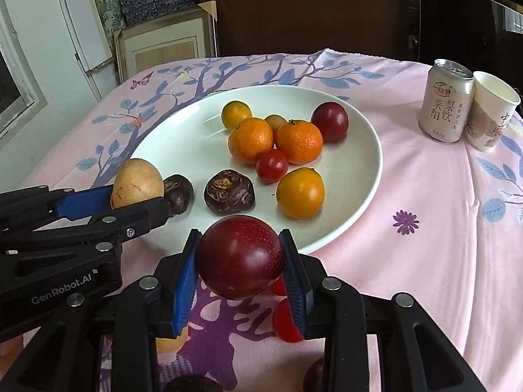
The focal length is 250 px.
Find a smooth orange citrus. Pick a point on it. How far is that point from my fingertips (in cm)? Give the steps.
Where the fingertips would meet: at (243, 242), depth ≈ 12.9 cm
Smooth orange citrus: at (251, 137), depth ≈ 22.9 cm
Forward = object depth − fingertip depth = 22.9 − 12.9 = 10.0 cm
Right of the fingertips ≈ 0.9 cm
Down from the fingertips ≈ -6.9 cm
Straight-line distance = √(forward² + right² + down²) = √(10.0² + 0.9² + (-6.9)²) = 12.2 cm
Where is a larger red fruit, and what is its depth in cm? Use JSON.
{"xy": [238, 260], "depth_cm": 9.1}
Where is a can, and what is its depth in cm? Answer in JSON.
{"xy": [437, 102], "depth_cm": 21.2}
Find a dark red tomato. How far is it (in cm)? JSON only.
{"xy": [328, 116], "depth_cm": 23.3}
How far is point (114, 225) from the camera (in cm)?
10.4
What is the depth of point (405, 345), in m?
0.045
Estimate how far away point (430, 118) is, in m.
0.232
